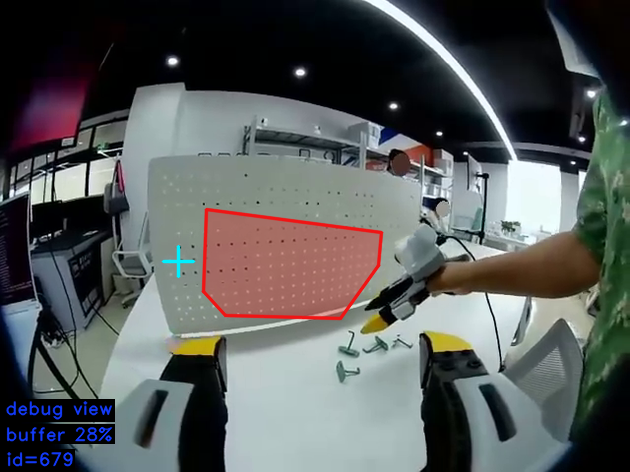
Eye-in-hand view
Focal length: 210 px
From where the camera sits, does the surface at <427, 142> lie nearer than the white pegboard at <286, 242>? no
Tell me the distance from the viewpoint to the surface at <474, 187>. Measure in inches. 66.6
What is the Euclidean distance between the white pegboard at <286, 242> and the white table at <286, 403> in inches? 12.1
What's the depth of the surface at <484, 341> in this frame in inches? 13.8
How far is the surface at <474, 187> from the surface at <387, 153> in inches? 62.8
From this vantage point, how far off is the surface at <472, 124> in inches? 113.5
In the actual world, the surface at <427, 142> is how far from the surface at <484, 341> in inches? 209.1
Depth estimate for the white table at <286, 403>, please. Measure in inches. 9.6
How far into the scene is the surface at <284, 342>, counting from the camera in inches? 15.7
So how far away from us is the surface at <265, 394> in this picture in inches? 10.1
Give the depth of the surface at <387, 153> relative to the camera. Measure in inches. 116.0
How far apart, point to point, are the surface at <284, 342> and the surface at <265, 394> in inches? 5.7
